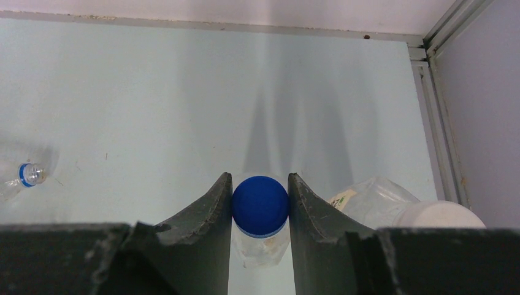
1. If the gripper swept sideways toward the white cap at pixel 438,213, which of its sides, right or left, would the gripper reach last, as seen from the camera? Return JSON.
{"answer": "right"}
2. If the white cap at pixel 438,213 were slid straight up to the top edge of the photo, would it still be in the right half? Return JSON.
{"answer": "yes"}
